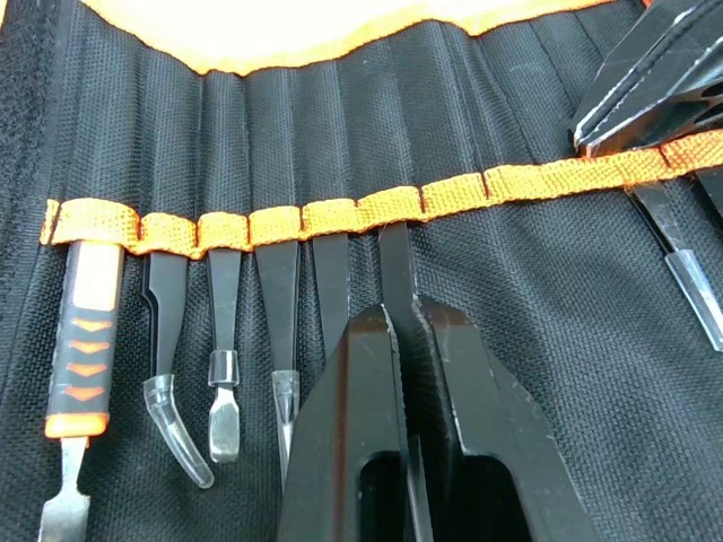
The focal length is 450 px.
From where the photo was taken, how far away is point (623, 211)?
4.23 inches

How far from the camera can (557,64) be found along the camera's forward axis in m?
0.128

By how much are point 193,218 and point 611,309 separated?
0.102m

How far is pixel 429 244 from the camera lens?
10.9 cm

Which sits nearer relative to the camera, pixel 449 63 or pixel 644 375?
pixel 644 375

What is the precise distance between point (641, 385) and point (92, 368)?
0.362 feet

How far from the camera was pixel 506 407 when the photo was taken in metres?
0.063

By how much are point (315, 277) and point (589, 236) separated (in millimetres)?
66

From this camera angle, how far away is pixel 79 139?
0.364ft

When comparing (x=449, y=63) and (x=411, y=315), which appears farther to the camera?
(x=449, y=63)

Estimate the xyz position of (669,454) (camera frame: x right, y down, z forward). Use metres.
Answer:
(0.058, 0.035, 0.083)

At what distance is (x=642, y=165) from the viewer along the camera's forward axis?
0.110 m

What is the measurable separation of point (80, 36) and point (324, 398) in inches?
4.81

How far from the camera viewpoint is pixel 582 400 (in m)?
0.089

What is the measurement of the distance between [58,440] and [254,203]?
66 millimetres

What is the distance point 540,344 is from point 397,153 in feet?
0.195

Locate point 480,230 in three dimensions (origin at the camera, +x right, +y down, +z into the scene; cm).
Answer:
(2.8, -0.9, 10.7)

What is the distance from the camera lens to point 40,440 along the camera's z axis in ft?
0.282

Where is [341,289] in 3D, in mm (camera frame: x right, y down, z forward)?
(-5, 5, 104)

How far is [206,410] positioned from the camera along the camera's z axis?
9.5cm
